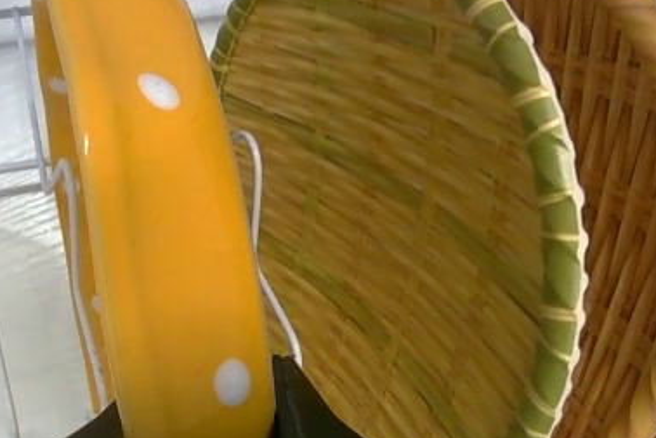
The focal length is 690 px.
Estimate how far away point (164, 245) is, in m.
0.10
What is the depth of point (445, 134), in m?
0.16
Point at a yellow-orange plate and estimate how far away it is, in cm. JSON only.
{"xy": [151, 211], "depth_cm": 10.0}
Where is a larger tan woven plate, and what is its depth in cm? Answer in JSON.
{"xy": [655, 211], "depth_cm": 15.4}
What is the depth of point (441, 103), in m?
0.16
